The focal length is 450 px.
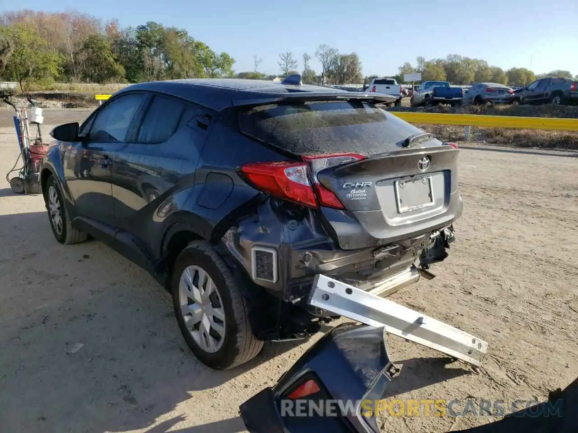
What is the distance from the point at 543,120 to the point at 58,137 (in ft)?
44.1

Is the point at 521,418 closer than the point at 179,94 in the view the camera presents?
Yes

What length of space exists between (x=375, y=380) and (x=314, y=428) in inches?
13.1

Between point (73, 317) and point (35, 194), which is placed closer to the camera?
point (73, 317)

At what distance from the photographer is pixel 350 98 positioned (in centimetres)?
325

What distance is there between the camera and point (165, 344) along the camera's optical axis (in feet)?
10.9

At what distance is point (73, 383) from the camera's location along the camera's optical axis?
113 inches

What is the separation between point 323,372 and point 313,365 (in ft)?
0.20

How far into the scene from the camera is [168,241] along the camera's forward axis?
3.25 meters

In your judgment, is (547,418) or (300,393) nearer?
(547,418)

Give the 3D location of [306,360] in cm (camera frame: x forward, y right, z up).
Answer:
(212, 8, -67)

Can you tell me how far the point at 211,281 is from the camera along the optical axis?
286cm

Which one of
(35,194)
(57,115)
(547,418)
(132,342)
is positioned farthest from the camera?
(57,115)

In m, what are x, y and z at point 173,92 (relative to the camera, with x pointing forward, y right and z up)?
(3.49, -0.89, 0.96)

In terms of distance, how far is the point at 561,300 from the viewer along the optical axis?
12.7 ft

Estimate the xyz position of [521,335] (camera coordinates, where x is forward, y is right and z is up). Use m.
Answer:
(3.38, 1.73, -0.89)

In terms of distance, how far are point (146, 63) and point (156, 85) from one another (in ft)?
189

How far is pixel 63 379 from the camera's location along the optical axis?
292cm

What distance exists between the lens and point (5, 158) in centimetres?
1123

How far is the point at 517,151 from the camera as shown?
500 inches

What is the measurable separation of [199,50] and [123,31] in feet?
39.3

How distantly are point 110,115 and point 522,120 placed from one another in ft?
43.1

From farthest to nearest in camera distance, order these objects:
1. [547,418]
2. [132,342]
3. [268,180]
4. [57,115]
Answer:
[57,115]
[132,342]
[268,180]
[547,418]
